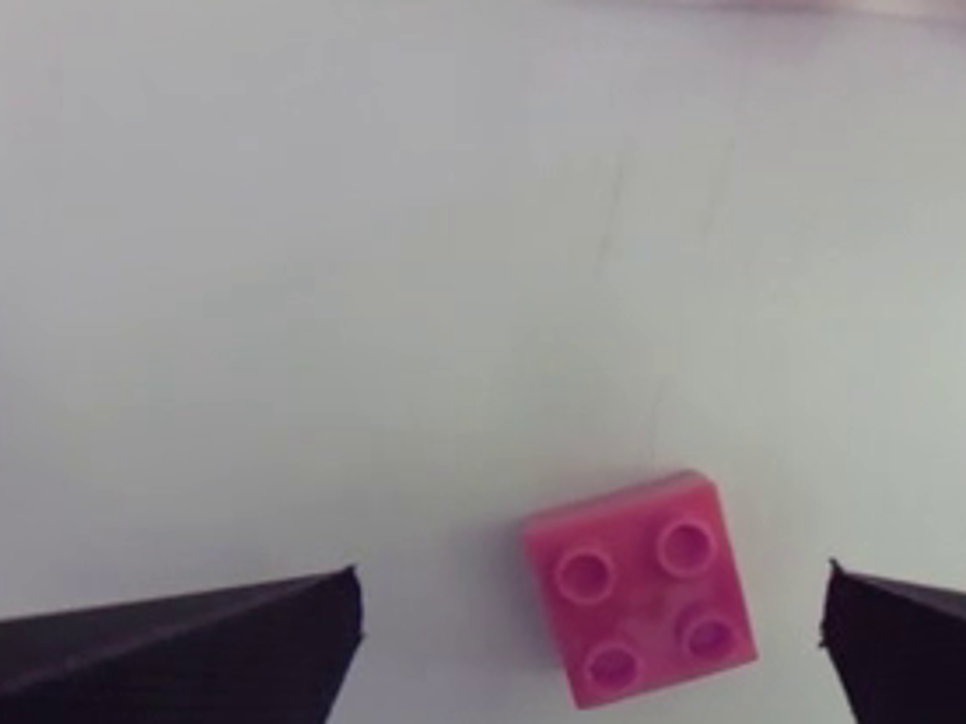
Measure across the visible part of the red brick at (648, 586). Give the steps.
Actual size ≈ 3.3 cm
Edges: (542, 616), (734, 562)
Size in the image = sqrt((734 - 542)^2 + (616 - 562)^2) = 199 px
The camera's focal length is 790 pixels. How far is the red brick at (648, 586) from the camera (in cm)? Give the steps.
Distance = focal length * actual size / size in the image = 790 * 3.3 / 199 = 13.1 cm
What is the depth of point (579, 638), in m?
0.12
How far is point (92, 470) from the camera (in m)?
0.14
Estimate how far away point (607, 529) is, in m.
0.12
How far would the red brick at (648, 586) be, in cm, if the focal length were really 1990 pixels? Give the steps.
Distance = focal length * actual size / size in the image = 1990 * 3.3 / 199 = 33.0 cm
